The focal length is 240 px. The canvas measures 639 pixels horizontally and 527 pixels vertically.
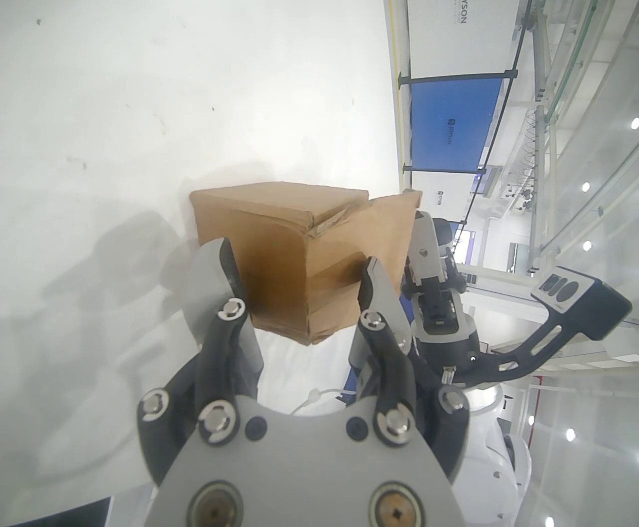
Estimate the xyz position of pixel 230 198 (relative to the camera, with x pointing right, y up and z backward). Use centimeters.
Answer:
(-4.0, 3.2, -11.9)

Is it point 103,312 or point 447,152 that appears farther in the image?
point 447,152

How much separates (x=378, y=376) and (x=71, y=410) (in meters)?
0.142

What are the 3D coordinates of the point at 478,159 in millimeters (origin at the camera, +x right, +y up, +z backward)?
(2371, 1466, -3263)

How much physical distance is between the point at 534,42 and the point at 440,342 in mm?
6343

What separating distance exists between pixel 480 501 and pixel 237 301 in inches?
10.19

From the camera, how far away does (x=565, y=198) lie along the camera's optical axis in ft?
14.865

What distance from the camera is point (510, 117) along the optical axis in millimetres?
4300

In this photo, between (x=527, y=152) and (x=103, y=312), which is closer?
(x=103, y=312)

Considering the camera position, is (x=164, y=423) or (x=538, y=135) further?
(x=538, y=135)

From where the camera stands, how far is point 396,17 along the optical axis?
2.158 meters

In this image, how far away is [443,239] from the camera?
0.833ft

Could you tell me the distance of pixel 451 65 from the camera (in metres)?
2.374

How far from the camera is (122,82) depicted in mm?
96

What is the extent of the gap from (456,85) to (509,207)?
4088mm

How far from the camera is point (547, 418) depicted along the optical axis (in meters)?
4.765

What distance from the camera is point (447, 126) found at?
9.955ft

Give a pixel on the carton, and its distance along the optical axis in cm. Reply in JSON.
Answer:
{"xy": [280, 234], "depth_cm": 10.4}
